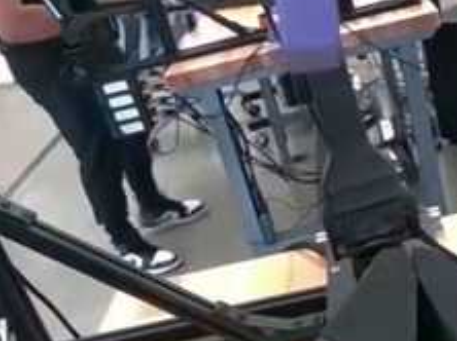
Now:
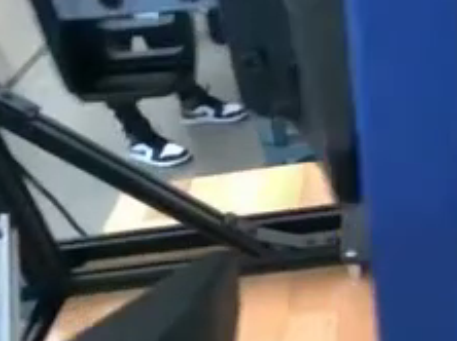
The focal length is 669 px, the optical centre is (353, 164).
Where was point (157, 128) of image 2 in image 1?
[146, 237]
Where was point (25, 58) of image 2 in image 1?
[13, 178]
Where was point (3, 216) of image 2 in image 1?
[1, 322]
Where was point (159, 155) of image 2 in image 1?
[149, 263]
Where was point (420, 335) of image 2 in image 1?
moved
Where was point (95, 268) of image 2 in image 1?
out of view
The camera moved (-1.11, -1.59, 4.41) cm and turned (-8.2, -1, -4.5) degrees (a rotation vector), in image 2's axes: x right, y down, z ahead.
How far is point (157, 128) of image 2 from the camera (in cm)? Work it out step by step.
In image 1: (146, 237)
Lens distortion: small
With the camera's turn undone = (146, 237) rotated by (8.2, 1, 4.5) degrees = (158, 125)
Parallax in y = 125 - 128 = -3 px, too small to triangulate
Depth ≈ 268.4 cm
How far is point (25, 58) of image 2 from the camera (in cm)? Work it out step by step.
In image 1: (13, 178)
Lens distortion: small
With the camera's turn undone = (13, 178) rotated by (8.2, 1, 4.5) degrees = (28, 56)
Parallax in x = 28 - 25 = 3 px, too small to triangulate
Depth ≈ 347.8 cm
